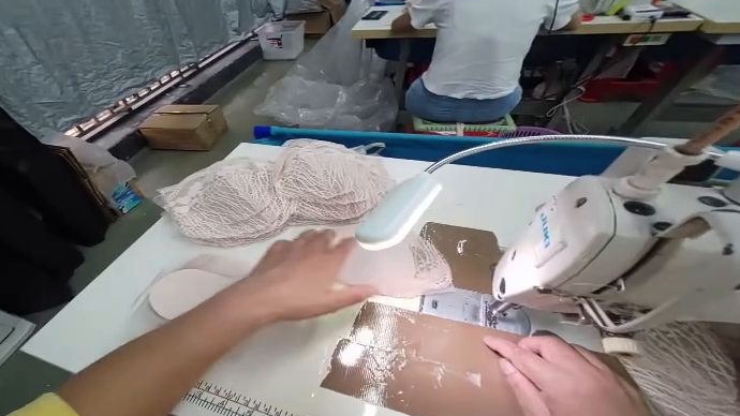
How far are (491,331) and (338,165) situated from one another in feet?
0.986

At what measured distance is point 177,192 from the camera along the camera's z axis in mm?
416

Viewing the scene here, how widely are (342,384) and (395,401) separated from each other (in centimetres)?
4.7

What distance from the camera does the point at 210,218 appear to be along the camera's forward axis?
40.6 centimetres

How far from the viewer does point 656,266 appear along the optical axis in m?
0.215

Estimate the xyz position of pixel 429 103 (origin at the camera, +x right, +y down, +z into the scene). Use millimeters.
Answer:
(177, -464, 1231)

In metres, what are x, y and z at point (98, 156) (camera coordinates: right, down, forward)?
(-1.164, -0.302, 1.208)

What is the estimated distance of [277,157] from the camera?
0.443 m

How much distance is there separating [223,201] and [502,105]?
1.114 metres

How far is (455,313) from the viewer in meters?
0.379

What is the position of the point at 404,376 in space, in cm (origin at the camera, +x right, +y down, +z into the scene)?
(2.8, 20.5, 31.6)

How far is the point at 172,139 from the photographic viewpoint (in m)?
1.708

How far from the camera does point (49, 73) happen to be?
1211 mm

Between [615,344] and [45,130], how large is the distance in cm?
196.4

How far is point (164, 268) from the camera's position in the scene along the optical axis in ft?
1.130

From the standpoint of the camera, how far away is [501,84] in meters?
1.144
